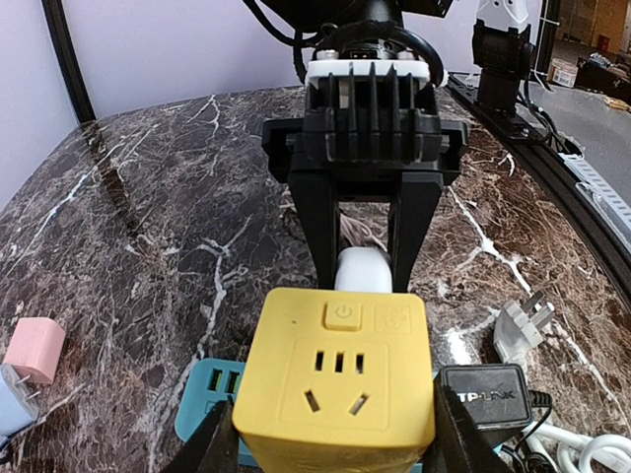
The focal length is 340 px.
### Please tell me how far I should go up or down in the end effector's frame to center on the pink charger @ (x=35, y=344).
Down 5.2 cm.

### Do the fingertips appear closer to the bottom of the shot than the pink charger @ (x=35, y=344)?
Yes.

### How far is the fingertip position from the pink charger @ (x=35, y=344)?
21.1 cm.

